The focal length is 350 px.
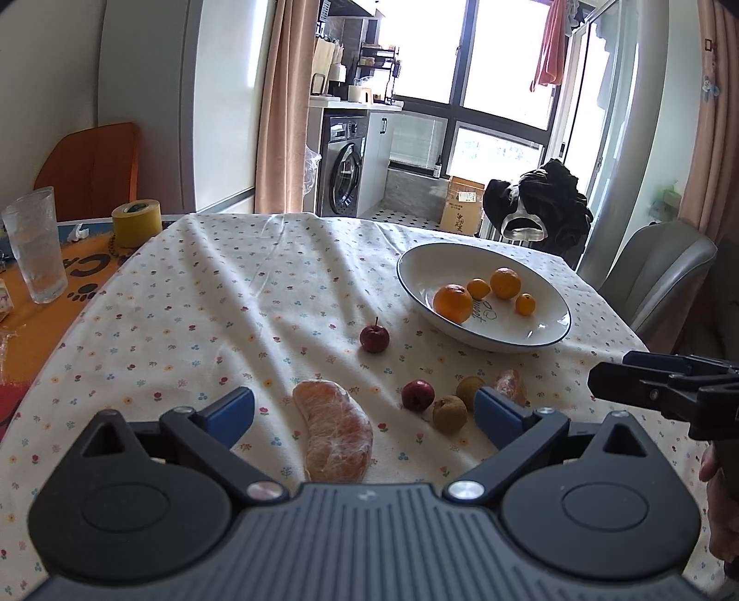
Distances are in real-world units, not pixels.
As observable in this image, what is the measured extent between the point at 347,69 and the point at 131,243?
8.778ft

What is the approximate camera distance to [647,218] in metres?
1.00

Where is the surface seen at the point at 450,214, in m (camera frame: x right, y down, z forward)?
(0.643, -0.707, 2.474)

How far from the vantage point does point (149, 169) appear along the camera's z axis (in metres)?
0.85

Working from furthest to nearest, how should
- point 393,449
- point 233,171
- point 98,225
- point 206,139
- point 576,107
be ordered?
1. point 576,107
2. point 233,171
3. point 206,139
4. point 98,225
5. point 393,449

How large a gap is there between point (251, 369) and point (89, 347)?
0.549ft

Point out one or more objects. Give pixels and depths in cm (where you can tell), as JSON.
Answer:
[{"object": "grey chair", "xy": [661, 273]}, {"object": "white plate", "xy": [545, 333], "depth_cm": 33.8}, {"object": "wrapped peeled segment", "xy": [334, 430], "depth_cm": 21.5}, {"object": "yellow tape roll", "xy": [136, 222], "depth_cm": 40.2}]

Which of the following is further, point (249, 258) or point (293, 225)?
point (293, 225)

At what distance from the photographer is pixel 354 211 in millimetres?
2238

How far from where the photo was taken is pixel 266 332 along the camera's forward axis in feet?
0.99

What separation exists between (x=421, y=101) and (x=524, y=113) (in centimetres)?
85.3

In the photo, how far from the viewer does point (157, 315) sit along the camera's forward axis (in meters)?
0.30

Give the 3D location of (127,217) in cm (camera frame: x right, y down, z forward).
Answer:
(-33.9, -12.9, 39.2)

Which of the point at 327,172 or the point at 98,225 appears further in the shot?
the point at 327,172

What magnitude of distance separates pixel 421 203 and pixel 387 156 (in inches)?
19.74

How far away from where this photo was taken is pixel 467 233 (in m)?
2.47

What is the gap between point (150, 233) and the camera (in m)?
0.42

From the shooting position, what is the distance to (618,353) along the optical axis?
344 mm
